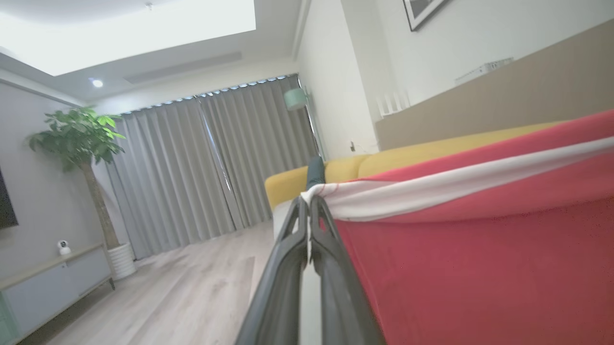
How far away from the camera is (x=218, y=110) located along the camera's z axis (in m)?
3.39

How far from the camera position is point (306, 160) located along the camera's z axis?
12.030 ft

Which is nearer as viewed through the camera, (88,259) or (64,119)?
(88,259)

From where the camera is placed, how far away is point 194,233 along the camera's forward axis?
134.96 inches

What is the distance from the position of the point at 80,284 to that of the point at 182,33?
8.384 ft

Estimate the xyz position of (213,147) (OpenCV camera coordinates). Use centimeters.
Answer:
(-136.0, -51.5, 340.8)

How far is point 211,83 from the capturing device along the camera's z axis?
332.3cm

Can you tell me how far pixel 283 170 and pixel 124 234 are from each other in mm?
2404

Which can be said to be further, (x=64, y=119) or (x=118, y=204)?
(x=118, y=204)

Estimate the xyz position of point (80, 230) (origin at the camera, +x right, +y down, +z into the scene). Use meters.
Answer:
(-2.423, 0.517, 2.408)

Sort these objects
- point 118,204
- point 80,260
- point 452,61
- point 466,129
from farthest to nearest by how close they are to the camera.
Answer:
point 118,204
point 80,260
point 452,61
point 466,129

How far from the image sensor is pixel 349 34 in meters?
1.71

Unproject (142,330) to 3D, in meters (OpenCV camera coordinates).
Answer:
(-1.024, 0.927, 1.407)

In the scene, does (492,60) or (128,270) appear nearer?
(492,60)

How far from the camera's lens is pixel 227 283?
178.8 centimetres

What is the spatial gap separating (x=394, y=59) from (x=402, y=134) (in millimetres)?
673

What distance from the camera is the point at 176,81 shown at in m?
3.24

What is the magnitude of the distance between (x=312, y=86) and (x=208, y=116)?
61.39 inches

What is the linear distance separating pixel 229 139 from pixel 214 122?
31.3 centimetres

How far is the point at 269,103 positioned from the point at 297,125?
1.717 feet

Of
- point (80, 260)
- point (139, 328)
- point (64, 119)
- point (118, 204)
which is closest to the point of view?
point (139, 328)

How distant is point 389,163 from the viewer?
1146 millimetres

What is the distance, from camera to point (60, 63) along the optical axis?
7.174ft
